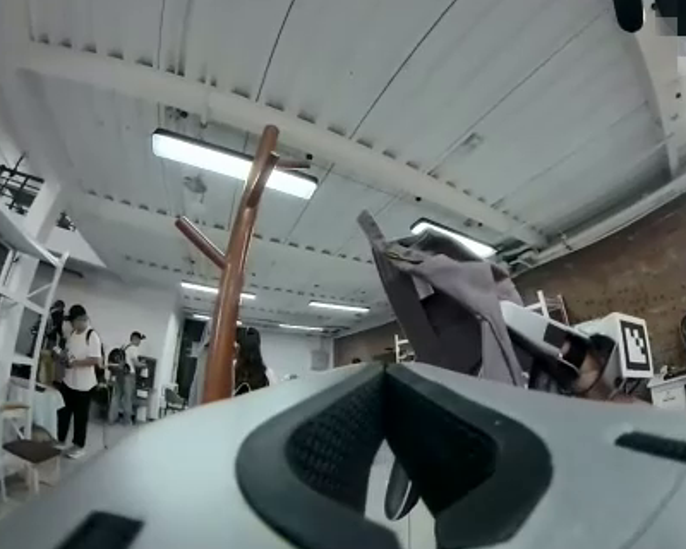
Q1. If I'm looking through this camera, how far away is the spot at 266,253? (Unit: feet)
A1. 11.8 ft

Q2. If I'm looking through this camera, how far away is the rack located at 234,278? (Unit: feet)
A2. 1.2 ft

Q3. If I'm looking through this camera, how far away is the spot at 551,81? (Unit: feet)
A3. 3.6 ft

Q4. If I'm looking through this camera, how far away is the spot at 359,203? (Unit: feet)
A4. 8.4 ft

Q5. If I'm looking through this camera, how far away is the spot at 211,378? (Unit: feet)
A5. 1.0 ft

